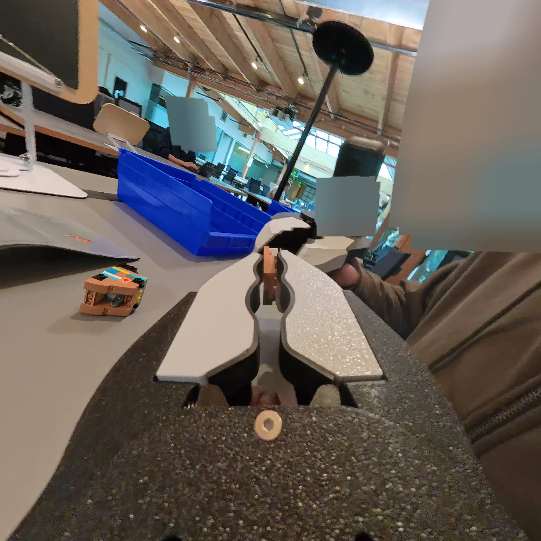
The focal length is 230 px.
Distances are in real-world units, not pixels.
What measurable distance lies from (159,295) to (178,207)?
8.16 inches

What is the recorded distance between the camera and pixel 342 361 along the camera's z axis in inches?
2.65

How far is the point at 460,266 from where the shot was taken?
29.9 cm

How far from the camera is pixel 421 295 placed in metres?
0.354

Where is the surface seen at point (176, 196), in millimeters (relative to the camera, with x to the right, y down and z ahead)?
(-169, -133, 407)

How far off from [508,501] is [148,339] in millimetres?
189

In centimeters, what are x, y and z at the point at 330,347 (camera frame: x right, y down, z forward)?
(1.9, 2.4, 7.2)

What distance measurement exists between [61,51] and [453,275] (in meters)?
0.726

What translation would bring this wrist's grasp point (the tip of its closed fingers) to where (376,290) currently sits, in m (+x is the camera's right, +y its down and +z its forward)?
(0.153, 0.038, 0.183)

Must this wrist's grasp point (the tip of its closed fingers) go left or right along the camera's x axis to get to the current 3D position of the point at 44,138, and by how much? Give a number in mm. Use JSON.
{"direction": "left", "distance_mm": 1456}

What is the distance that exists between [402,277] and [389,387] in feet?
5.968

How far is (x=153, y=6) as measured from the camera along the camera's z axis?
4508 millimetres

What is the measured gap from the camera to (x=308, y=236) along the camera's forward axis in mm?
219

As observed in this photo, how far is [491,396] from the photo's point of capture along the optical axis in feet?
0.503

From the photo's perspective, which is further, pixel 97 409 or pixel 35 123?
pixel 35 123

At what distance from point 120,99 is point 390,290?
2.797 meters

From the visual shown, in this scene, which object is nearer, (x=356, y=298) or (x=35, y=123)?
(x=356, y=298)

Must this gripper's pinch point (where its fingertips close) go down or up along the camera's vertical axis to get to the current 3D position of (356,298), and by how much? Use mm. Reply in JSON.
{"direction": "down", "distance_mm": 21}

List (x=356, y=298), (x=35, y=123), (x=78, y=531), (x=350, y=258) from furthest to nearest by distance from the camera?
(x=35, y=123) → (x=350, y=258) → (x=356, y=298) → (x=78, y=531)

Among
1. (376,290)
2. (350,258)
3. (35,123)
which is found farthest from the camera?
(35,123)

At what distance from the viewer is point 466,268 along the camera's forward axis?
0.920 feet

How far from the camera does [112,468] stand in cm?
4.4

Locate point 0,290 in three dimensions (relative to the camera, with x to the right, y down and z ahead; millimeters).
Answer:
(-219, 16, 184)

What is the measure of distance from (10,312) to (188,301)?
0.183 m

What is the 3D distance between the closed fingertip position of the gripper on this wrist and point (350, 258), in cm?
8.4

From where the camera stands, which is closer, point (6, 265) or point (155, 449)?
point (155, 449)

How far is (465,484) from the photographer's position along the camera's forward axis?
45mm
